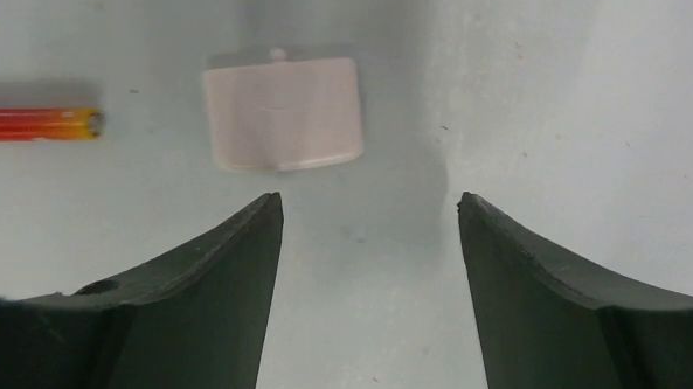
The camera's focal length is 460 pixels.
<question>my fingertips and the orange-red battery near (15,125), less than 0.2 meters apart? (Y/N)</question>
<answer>Y</answer>
